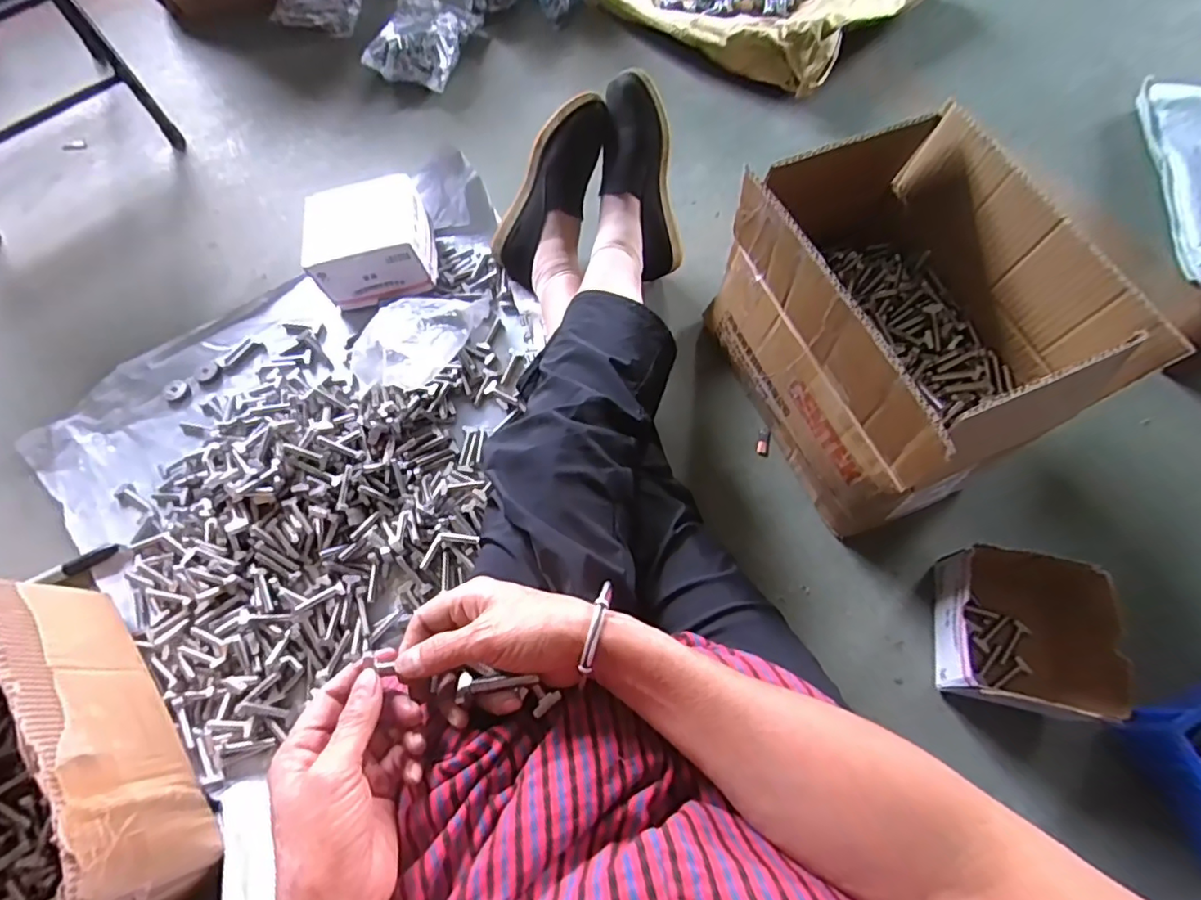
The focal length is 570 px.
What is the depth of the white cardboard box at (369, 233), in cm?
79.5
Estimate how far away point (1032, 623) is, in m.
0.547
